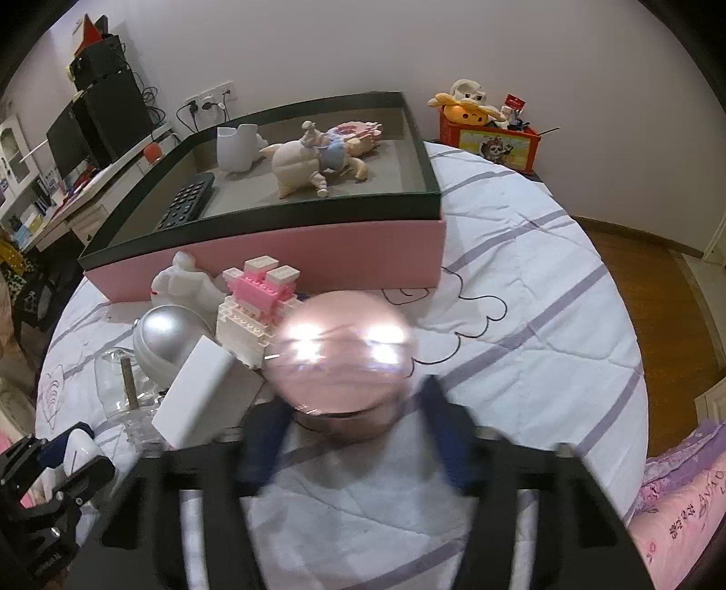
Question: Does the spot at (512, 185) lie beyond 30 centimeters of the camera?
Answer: No.

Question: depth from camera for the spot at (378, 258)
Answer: Approx. 13.6 centimeters.

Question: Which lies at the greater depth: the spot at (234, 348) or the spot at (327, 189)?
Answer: The spot at (327, 189).

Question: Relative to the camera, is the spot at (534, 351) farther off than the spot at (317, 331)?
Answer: Yes.

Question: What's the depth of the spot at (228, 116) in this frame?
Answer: Approx. 85.2 centimeters.

